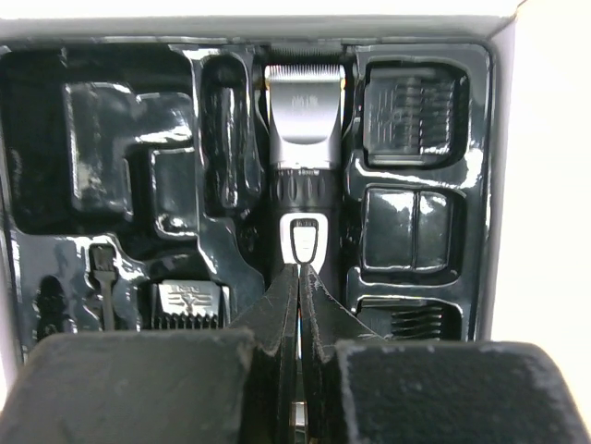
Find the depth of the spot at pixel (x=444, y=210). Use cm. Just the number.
19.0

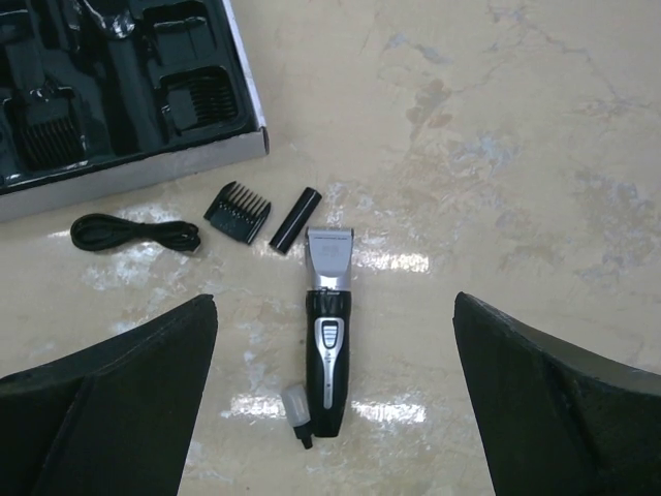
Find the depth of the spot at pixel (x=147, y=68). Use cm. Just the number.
34.2

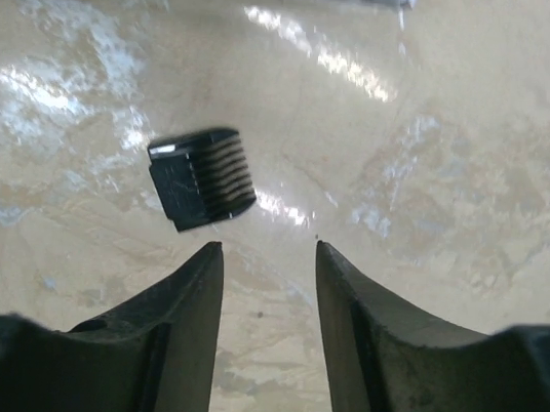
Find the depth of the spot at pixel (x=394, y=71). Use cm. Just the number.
20.7

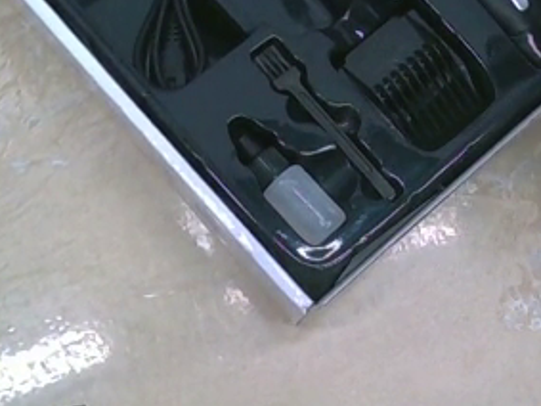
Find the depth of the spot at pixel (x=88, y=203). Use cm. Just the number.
35.6

